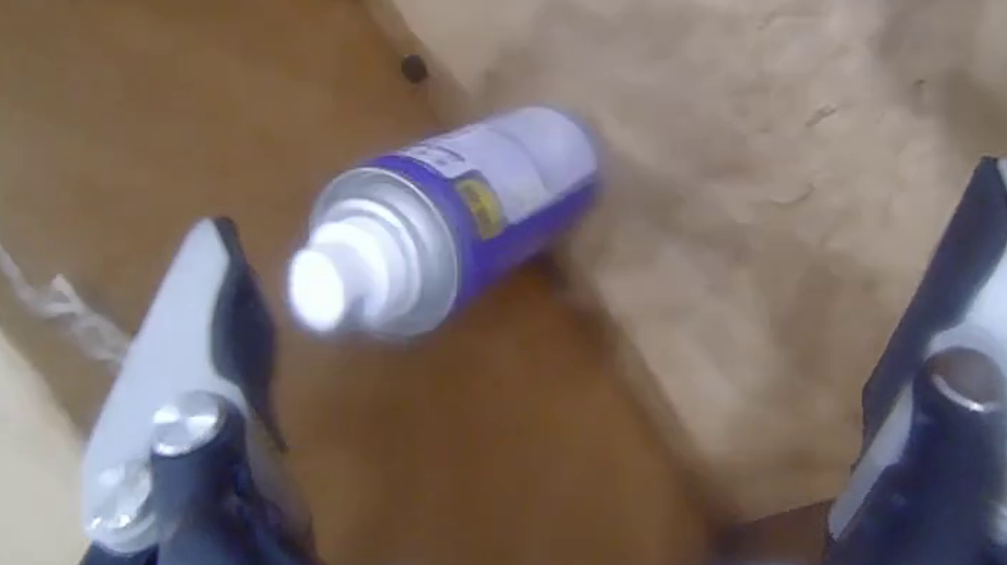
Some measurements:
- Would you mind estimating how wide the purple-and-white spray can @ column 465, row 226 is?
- Somewhere near 0.043m.
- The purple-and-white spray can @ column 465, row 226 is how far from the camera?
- It's 0.168m away.
